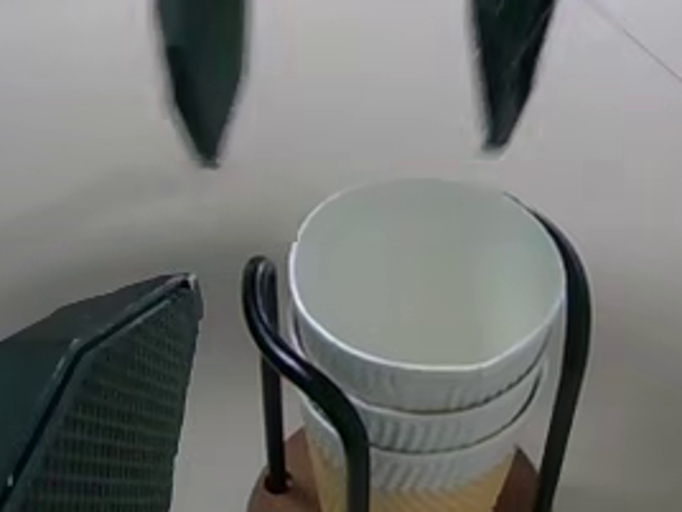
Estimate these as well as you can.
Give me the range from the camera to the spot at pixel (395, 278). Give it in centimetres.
about 27.9 cm

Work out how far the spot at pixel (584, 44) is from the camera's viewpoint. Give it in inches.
about 22.2 in

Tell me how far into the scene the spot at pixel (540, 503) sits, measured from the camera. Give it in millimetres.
about 304 mm

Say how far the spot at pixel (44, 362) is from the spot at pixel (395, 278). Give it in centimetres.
about 20.3 cm

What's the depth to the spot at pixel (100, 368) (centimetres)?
about 8.0 cm

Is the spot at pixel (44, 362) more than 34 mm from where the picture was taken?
yes

